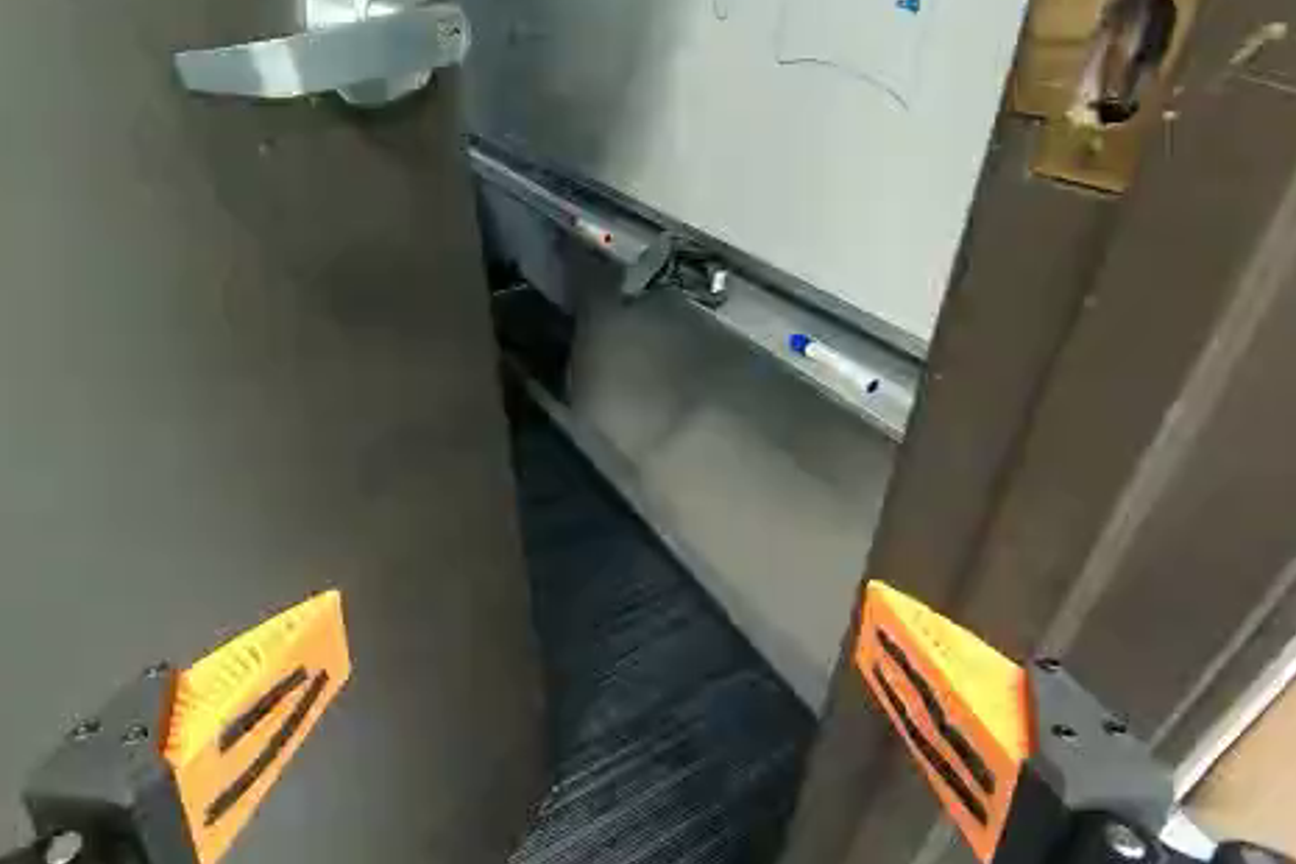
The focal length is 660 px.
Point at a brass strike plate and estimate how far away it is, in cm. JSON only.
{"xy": [1121, 48], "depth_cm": 18.0}
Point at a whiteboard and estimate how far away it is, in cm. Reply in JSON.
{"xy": [882, 6], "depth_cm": 55.8}
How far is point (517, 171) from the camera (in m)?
1.349
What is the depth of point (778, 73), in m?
0.679
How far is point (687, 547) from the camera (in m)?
1.326
